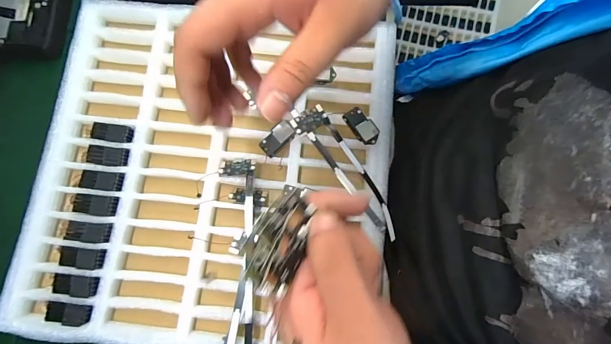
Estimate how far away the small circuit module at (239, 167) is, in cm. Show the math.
Opposite edges: (219, 167), (255, 167)
Real size ≈ 3.5 cm
Apparent size = 255 − 219 = 36 px
Focal length ≈ 340 px
Depth = focal length × real size ÷ apparent size = 340 × 3.5 ÷ 36 = 33.1 cm
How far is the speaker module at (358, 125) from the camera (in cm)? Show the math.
Opposite edges: (349, 110), (374, 144)
Real size ≈ 4.1 cm
Apparent size = √((374 − 349)² + (144 − 110)²) = 42 px
Depth = focal length × real size ÷ apparent size = 340 × 4.1 ÷ 42 = 33.2 cm
